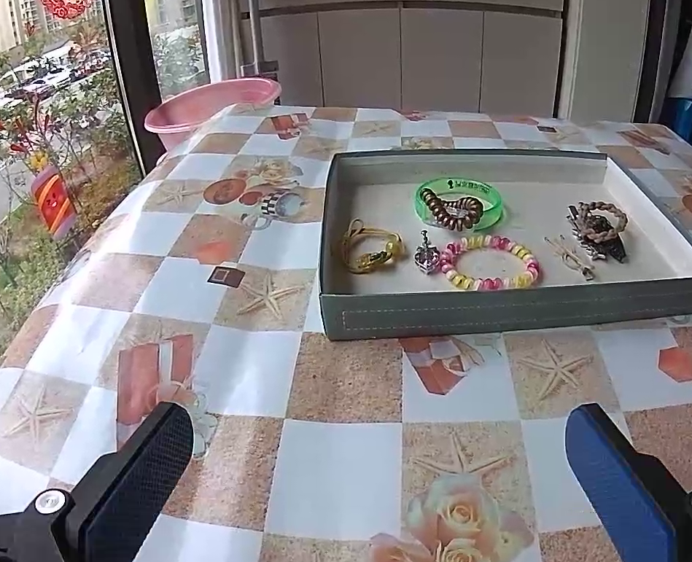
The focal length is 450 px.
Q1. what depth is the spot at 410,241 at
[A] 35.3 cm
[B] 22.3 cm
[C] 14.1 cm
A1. [A]

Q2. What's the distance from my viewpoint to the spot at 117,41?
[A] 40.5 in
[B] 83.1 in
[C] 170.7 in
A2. [A]

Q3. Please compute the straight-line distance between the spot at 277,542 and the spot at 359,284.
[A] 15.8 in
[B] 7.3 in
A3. [B]

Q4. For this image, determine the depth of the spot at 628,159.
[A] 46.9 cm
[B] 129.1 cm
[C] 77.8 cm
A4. [A]

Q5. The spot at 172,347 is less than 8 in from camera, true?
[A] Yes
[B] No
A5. [B]

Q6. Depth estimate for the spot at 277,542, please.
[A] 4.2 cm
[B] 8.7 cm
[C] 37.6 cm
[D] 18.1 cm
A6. [D]

